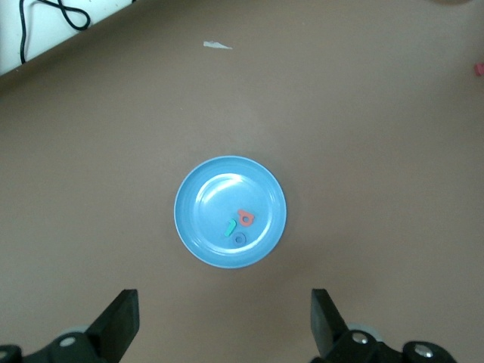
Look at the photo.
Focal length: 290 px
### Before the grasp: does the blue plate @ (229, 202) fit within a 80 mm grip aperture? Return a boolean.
false

